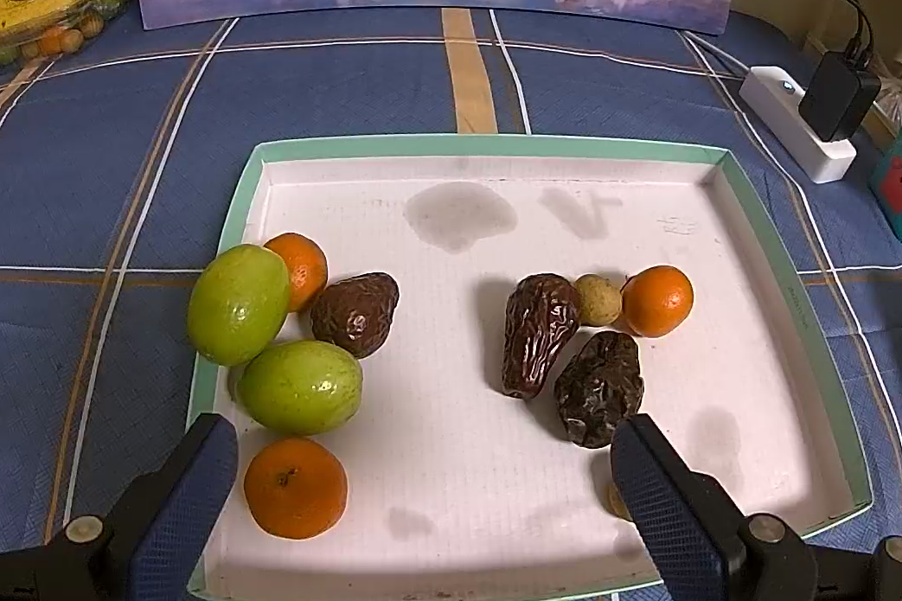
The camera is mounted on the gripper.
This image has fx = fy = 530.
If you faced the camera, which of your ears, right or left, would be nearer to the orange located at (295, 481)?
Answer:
right
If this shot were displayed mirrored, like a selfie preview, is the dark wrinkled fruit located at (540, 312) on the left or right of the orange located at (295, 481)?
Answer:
left
